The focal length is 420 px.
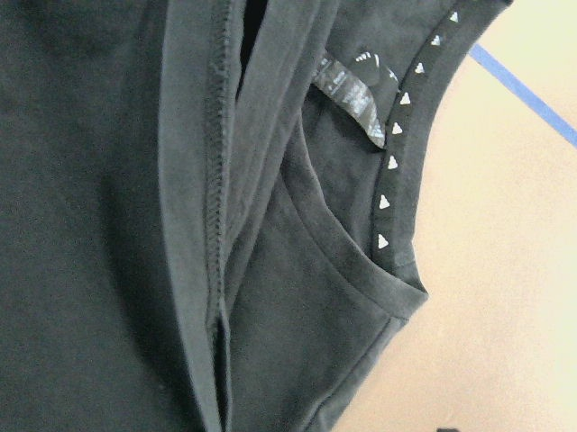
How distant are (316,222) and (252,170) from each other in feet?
0.14

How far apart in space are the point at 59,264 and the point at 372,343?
0.13m

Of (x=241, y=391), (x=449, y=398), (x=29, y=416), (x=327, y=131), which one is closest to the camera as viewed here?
(x=29, y=416)

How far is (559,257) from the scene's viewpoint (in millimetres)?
261

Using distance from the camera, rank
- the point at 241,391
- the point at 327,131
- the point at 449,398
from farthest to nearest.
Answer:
the point at 449,398 → the point at 327,131 → the point at 241,391

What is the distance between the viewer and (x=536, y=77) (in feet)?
0.85

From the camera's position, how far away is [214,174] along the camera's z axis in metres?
0.15

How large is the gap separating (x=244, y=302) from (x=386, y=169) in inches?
3.61

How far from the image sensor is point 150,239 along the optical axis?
0.15 metres

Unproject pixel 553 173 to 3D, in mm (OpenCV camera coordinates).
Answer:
(166, -26, 261)

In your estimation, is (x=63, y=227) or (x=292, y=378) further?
(x=292, y=378)

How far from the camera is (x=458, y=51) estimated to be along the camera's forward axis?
225mm

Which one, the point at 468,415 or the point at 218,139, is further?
the point at 468,415

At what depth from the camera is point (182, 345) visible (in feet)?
0.50

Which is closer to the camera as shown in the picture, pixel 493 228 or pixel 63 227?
pixel 63 227

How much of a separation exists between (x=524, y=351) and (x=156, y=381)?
21.0cm

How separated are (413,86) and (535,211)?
0.11 metres

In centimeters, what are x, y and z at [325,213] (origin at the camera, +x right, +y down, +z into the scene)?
(1.6, 0.0, 19.2)

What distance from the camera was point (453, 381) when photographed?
0.22m

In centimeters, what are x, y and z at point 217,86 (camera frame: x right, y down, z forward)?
(-2.6, -4.7, 15.3)

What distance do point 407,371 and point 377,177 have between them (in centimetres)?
10.0

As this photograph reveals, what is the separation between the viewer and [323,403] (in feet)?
0.60

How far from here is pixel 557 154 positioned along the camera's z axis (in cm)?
26.4
